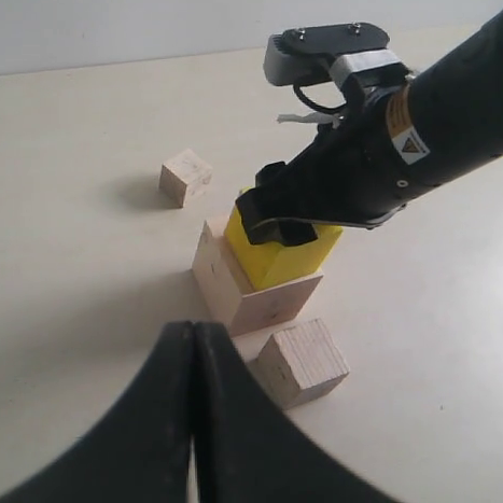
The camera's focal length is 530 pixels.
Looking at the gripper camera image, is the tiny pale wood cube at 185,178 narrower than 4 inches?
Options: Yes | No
Yes

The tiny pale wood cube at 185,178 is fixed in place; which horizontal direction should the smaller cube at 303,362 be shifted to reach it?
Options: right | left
left

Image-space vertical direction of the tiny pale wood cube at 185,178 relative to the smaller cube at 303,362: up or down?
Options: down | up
up

